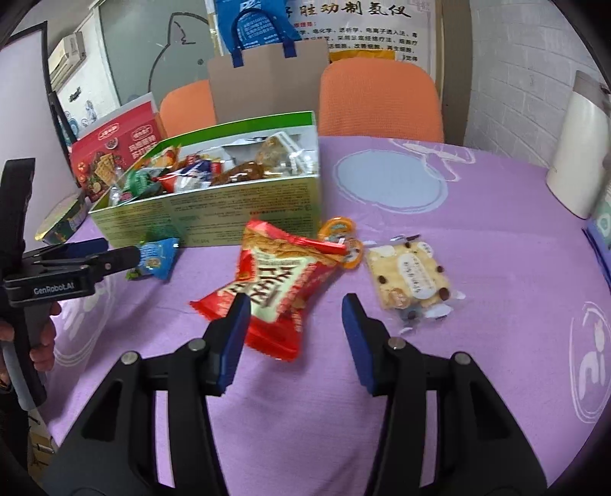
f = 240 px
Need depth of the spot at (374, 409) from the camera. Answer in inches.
About 4.3 in
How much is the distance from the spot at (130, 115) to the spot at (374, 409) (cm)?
About 60.4 cm
